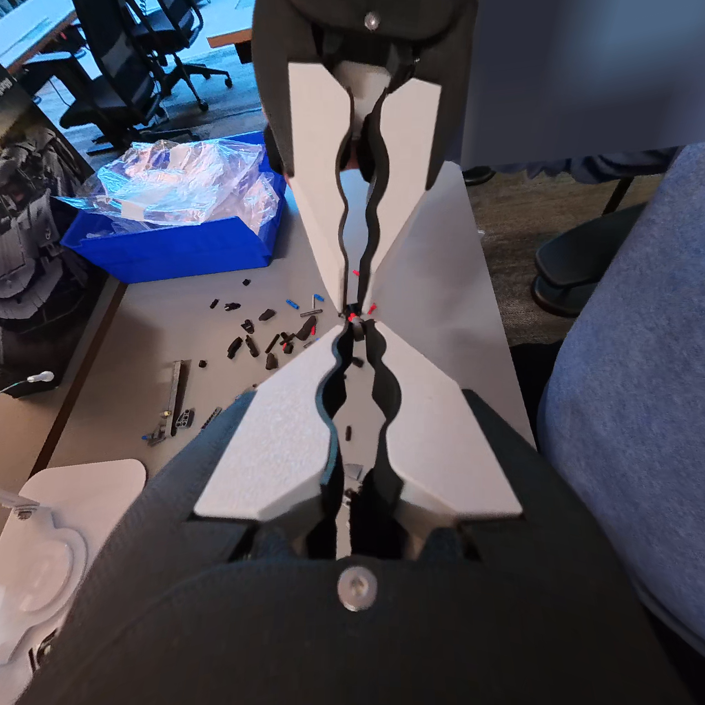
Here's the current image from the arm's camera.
Is it the point at [231, 457] or the point at [701, 174] that's closer to the camera?
the point at [231, 457]
Order the point at [260, 399] and the point at [166, 178] by distance to the camera: which is closest?
the point at [260, 399]
I want to know how far the point at [701, 174] is from the point at [268, 291]. (in inches) Round it.
approximately 18in
What's the camera's distance to the point at [476, 484], in inches? Round it.
approximately 3in
Using depth, how far is the point at [166, 178] from the point at [260, 399], in inches? Round it.
approximately 22in
